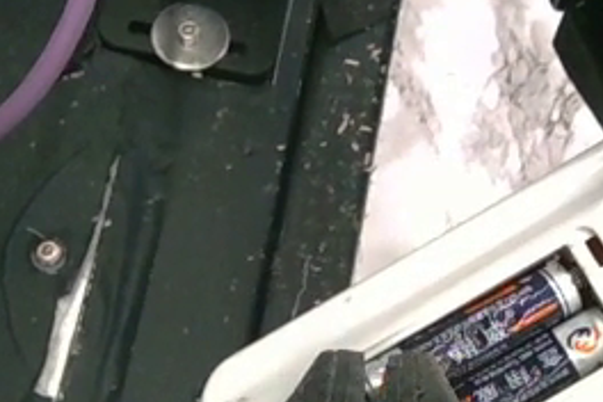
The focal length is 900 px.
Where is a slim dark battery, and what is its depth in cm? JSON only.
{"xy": [565, 352], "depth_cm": 15.0}
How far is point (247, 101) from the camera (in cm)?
35.6
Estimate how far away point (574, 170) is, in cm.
15.9
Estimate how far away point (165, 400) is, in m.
0.314
